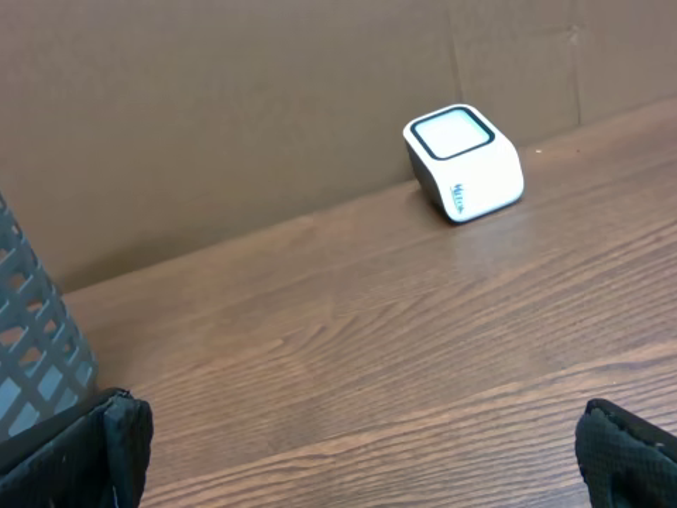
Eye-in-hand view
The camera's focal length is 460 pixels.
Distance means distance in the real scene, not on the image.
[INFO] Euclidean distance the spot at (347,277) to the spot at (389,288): 5.6 cm
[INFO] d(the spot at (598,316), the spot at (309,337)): 22.6 cm
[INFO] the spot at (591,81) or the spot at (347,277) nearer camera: the spot at (347,277)
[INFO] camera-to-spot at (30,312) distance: 32.9 cm
